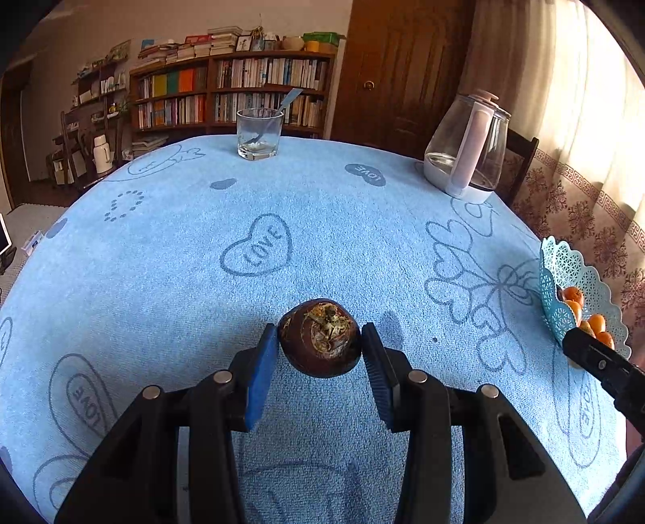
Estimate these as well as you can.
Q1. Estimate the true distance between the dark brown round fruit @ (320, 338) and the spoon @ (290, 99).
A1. It's about 33.0 cm.

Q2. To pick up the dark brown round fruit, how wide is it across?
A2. Around 3.7 cm across.

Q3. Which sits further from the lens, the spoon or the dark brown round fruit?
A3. My answer is the spoon.

